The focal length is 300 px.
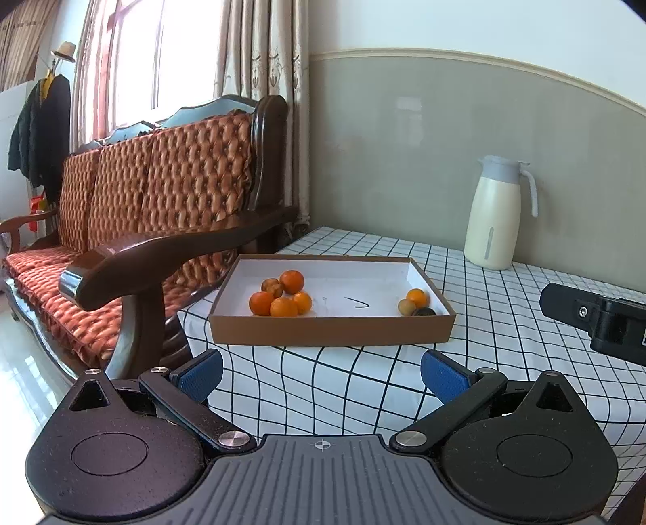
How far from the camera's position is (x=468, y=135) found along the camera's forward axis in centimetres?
67.8

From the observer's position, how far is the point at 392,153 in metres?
0.79

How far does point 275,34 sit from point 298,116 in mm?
299

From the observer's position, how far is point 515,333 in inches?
16.42

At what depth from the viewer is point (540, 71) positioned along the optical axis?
0.51 meters

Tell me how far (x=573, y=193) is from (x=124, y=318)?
111.2 centimetres

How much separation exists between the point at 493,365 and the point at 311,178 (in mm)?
757

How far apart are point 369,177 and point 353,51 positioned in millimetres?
404

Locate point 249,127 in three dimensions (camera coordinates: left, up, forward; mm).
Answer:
(205, 421, 746)

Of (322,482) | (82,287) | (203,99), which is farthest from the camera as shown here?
(203,99)

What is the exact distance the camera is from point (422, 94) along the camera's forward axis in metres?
0.69

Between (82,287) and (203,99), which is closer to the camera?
(82,287)

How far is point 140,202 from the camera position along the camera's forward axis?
94.1cm

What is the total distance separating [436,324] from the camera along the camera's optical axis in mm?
387

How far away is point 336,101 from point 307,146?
0.17m

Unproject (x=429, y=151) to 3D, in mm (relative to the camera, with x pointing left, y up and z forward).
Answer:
(-291, 350, 742)

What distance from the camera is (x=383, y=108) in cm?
74.5

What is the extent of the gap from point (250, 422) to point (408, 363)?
24.5 cm

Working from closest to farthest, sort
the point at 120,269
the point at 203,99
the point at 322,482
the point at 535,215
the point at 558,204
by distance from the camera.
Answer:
the point at 322,482, the point at 120,269, the point at 535,215, the point at 558,204, the point at 203,99

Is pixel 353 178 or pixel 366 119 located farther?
pixel 353 178

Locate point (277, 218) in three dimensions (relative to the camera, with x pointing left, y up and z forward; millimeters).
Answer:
(119, 158, 775)

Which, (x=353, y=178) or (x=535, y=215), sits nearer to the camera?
(x=535, y=215)

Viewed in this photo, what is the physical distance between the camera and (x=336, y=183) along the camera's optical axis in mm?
884
